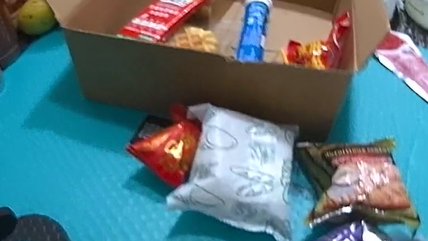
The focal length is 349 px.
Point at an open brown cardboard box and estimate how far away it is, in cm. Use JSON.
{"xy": [212, 79], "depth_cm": 24.6}
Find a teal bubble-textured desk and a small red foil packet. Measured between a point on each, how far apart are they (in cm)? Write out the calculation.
Teal bubble-textured desk: at (82, 169), depth ≈ 26.6 cm
Small red foil packet: at (166, 146), depth ≈ 24.5 cm
Difference in the image plane ≈ 7.7 cm
Depth difference = 26.6 − 24.5 = 2.1 cm
Distance = √(difference in the image plane² + depth difference²) = √(7.7² + 2.1²) = 8.0 cm
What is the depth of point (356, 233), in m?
0.206
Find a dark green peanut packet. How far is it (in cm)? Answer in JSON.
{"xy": [360, 181], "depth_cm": 21.5}
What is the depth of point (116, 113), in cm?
30.2
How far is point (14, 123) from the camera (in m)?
0.291
